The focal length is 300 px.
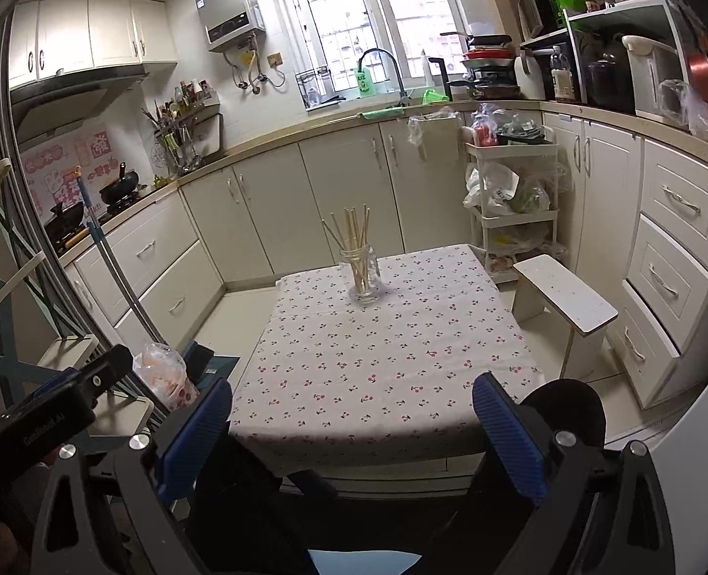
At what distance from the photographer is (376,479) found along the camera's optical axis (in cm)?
69.3

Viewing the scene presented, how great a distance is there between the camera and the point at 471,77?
1.31 metres

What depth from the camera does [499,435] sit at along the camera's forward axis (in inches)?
3.40

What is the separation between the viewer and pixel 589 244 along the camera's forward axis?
86.0cm

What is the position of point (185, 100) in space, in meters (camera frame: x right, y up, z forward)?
(-1.105, 1.243, 1.434)

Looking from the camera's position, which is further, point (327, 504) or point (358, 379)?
point (327, 504)

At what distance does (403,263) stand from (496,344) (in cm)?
35.6

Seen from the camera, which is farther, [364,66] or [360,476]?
[364,66]

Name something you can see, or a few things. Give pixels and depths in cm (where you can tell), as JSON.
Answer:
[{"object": "clear glass jar", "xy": [361, 274]}, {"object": "small table", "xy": [375, 353], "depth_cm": 52.3}, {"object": "white trolley", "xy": [510, 204], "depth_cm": 101.4}, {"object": "white stool", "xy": [566, 296], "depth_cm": 72.4}]

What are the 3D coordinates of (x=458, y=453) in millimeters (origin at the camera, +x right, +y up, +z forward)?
(159, -251, 380)

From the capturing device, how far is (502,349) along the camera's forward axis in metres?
0.45

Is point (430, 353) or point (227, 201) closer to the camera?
point (430, 353)

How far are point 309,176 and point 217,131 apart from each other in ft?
3.02

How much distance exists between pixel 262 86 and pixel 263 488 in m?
2.00

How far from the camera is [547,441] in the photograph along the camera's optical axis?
0.221 ft

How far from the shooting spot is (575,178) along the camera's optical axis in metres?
0.85

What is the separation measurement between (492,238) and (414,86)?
1.11 meters

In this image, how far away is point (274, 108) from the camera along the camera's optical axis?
1595mm
